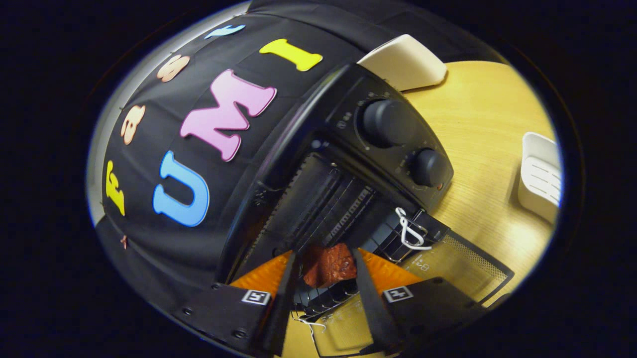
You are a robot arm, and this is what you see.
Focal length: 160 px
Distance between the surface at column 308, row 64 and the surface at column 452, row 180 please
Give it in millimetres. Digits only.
695
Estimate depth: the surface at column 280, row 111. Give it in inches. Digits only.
20.8
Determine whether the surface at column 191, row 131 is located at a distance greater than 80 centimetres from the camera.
No
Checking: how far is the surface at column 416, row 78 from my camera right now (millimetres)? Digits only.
258
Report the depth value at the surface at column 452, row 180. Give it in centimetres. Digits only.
16.9
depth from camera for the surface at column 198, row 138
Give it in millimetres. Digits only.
469
